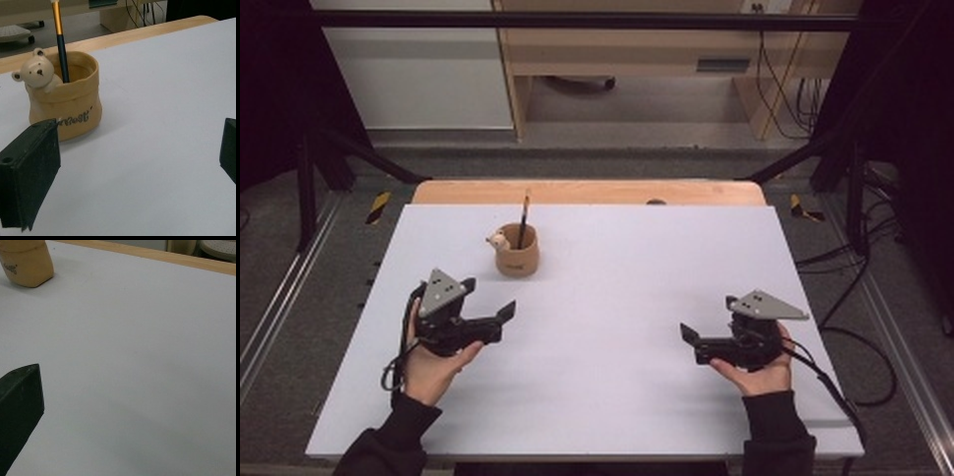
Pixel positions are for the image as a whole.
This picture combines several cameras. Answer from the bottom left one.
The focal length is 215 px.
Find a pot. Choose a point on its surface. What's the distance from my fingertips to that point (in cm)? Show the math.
Where the fingertips would meet: pixel (140, 370), depth ~ 11.2 cm
Pot: pixel (24, 262), depth ~ 32.2 cm
Forward = object depth - fingertip depth = 32.2 - 11.2 = 21.0 cm
Right of the fingertips ~ -15.9 cm
Down from the fingertips ~ -15.1 cm
Straight-line distance = sqrt(forward**2 + right**2 + down**2) = sqrt(21.0**2 + (-15.9)**2 + (-15.1)**2) = 30.4 cm
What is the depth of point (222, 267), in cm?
40.1
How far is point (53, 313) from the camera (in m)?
0.30
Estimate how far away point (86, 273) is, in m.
0.38
